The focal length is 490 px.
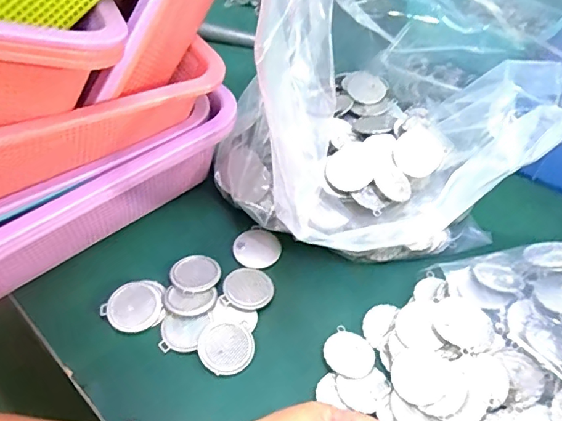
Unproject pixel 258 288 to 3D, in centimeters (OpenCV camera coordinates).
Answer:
(-1.8, 6.3, 39.4)

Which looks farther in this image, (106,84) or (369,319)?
(369,319)

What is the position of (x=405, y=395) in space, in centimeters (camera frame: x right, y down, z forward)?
(8.6, 12.7, 33.5)

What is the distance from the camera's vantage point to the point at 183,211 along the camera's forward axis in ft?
1.45

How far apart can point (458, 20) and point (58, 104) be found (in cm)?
32.3

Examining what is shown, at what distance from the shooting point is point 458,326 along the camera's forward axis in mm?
345

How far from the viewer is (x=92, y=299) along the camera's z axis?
38.0 cm

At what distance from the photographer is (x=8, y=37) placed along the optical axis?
0.23 m

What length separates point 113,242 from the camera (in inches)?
16.61

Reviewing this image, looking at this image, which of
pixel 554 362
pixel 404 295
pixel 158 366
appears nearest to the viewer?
pixel 554 362

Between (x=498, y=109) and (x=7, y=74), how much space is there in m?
0.33

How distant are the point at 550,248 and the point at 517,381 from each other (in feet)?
0.34

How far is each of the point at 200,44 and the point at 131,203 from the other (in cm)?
14.0

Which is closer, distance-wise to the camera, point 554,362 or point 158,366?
point 554,362

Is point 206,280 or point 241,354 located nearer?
point 241,354

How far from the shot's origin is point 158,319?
0.37 meters

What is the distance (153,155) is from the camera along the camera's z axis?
367mm

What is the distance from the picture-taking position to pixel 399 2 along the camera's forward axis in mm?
387

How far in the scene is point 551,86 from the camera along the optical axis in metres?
0.35

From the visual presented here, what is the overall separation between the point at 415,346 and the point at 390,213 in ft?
0.32

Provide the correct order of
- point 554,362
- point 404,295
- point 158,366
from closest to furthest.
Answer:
point 554,362, point 158,366, point 404,295

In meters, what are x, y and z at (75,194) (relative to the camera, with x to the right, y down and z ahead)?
(-0.143, -0.011, 0.340)

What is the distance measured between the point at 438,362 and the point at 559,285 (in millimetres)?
105
